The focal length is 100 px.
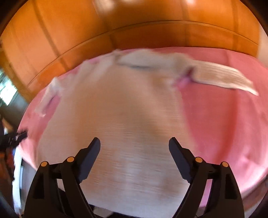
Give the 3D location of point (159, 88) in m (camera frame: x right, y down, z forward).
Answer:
(0.060, -0.058, 0.237)

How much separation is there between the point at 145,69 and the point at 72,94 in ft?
0.954

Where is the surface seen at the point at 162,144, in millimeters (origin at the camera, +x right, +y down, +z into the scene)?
(47, 52, 162)

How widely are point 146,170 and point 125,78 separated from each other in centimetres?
23.3

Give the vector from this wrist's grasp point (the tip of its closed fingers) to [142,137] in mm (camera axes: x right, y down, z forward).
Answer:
(13, 6, 49)

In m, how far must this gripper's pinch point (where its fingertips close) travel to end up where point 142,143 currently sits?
0.047

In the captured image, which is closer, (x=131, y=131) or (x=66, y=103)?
(x=131, y=131)

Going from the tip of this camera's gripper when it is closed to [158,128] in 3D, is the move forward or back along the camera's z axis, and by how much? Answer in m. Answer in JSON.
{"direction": "forward", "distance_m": 0.050}

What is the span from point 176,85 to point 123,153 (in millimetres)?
199

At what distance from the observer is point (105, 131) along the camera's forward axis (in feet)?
0.691

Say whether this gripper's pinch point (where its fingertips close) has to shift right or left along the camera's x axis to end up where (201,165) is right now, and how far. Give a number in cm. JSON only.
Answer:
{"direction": "right", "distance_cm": 5.1}

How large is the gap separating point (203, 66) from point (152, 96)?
229mm

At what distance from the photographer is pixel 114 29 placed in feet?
1.279

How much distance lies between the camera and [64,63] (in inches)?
21.45

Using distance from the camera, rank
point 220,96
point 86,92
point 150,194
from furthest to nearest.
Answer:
1. point 86,92
2. point 220,96
3. point 150,194

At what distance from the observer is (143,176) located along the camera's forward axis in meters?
0.140

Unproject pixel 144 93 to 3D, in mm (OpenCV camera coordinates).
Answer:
(24, -44, 233)

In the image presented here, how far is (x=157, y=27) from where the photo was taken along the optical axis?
37.2 centimetres

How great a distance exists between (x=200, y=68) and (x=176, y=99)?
171 millimetres

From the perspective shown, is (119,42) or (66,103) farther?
(119,42)

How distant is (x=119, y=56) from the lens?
38.9 cm

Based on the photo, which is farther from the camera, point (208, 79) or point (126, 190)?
point (208, 79)

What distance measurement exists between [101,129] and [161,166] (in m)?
0.143

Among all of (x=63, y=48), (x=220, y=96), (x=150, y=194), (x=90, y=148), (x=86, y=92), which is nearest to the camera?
(x=90, y=148)

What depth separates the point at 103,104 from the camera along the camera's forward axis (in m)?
0.262

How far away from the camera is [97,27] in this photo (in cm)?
37.5

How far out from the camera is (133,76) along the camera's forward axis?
10.77 inches
